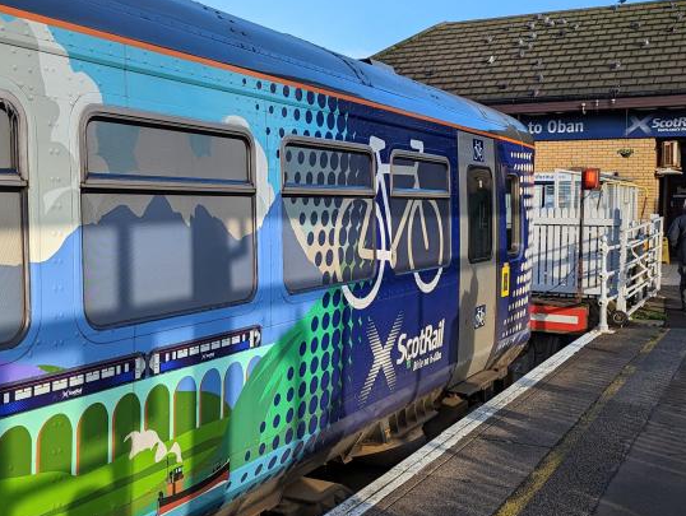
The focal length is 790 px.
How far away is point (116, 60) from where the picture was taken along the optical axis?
2.94m

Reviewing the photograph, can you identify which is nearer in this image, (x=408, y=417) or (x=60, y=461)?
(x=60, y=461)

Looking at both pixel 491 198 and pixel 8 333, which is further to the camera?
pixel 491 198

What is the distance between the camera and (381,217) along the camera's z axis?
5123mm

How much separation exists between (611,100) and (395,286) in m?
14.3

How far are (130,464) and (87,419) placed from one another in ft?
1.03

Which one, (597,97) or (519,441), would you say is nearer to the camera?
(519,441)

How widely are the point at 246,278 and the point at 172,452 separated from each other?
2.98 ft

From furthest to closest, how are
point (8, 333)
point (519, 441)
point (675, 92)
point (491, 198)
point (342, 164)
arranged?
point (675, 92) > point (491, 198) > point (519, 441) > point (342, 164) > point (8, 333)

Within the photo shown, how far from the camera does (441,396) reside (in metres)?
7.05

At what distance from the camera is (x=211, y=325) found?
3.51 m

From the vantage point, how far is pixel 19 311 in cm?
255

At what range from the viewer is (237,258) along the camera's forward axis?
12.2ft

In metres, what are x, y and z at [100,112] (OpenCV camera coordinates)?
(-0.90, -0.54, 2.86)

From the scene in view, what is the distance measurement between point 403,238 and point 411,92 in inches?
43.9

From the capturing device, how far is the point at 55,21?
106 inches

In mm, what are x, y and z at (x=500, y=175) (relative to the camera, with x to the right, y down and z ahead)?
(1445, -773, 7522)

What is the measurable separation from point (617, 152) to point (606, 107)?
1.03 metres

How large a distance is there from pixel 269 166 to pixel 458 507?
2229 mm

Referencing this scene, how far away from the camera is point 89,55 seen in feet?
9.24

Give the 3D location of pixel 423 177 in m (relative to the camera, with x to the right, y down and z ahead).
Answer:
(0.58, -0.58, 5.80)

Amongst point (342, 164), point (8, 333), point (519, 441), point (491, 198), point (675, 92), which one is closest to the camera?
point (8, 333)

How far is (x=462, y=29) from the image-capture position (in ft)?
73.3
